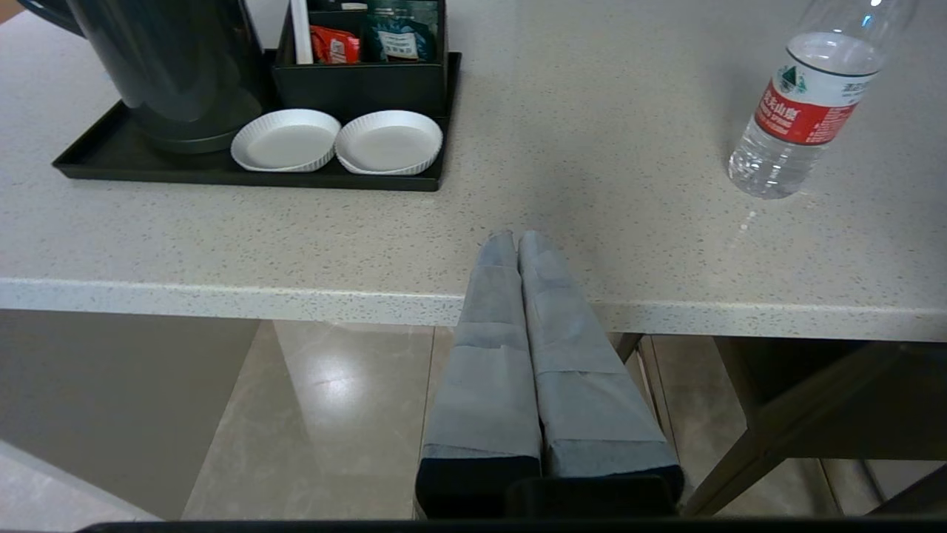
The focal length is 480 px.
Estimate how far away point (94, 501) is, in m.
1.063
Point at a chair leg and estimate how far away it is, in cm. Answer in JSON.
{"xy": [744, 465], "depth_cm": 62.4}
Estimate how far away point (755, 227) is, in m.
0.404
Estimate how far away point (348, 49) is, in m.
0.479
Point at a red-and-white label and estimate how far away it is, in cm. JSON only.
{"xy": [810, 98], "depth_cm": 34.9}
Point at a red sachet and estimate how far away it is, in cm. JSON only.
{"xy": [336, 43], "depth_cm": 48.2}
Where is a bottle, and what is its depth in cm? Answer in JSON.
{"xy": [849, 30], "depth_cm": 31.9}
